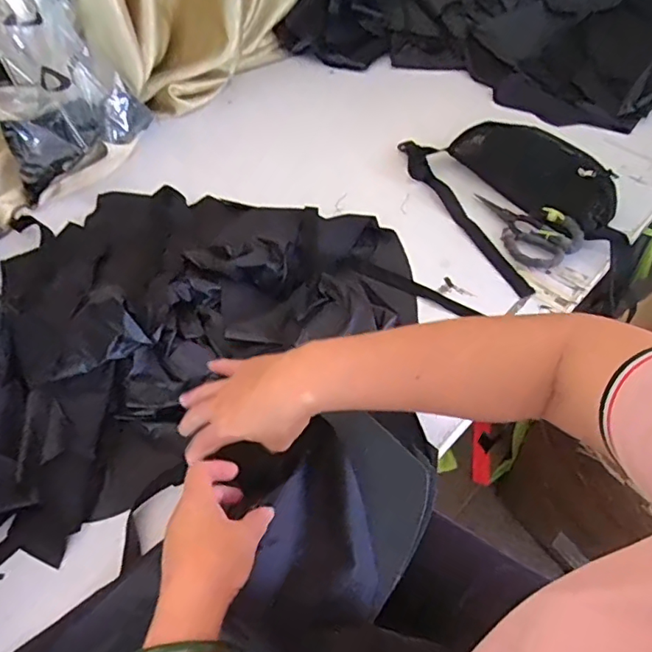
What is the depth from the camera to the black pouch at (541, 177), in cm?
82.2
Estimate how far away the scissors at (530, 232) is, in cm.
77.3
